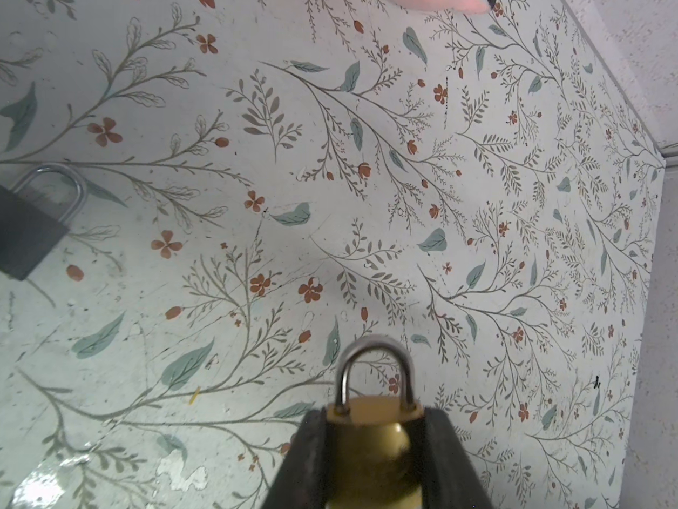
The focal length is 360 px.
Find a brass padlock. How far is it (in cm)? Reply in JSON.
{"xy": [374, 426], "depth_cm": 8.3}
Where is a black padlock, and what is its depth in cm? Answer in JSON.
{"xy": [7, 233], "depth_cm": 16.2}
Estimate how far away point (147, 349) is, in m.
0.198
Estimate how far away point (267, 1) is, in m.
0.243
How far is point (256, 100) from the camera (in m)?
0.237
